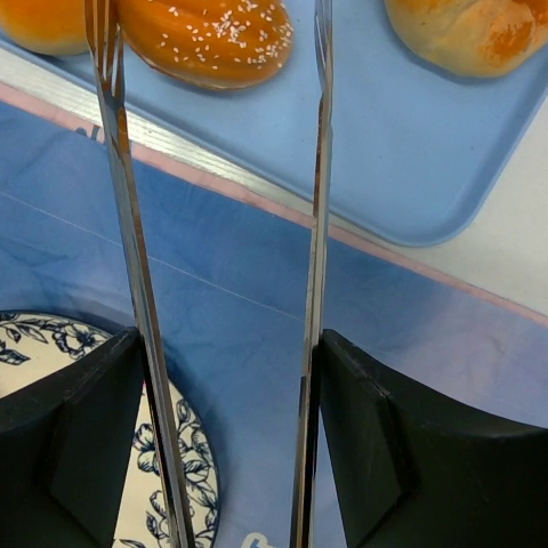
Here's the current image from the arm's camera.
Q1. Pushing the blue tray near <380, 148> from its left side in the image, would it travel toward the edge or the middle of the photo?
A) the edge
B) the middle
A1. A)

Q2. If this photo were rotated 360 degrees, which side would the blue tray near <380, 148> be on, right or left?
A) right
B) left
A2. A)

